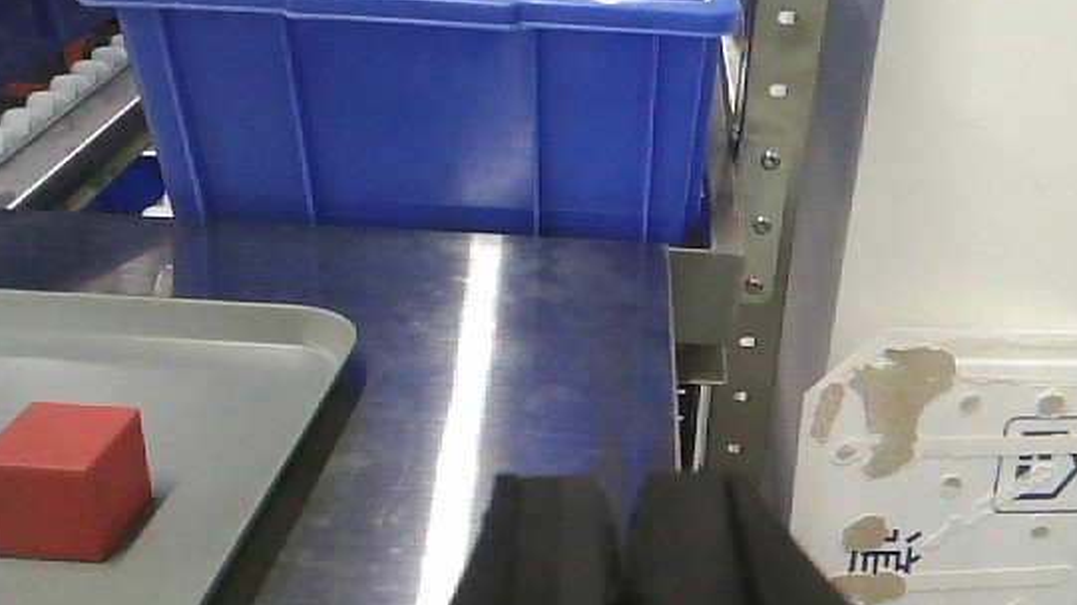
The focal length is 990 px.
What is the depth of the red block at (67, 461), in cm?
31.5
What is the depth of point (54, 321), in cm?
44.2
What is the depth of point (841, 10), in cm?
81.7
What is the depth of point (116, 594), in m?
0.301
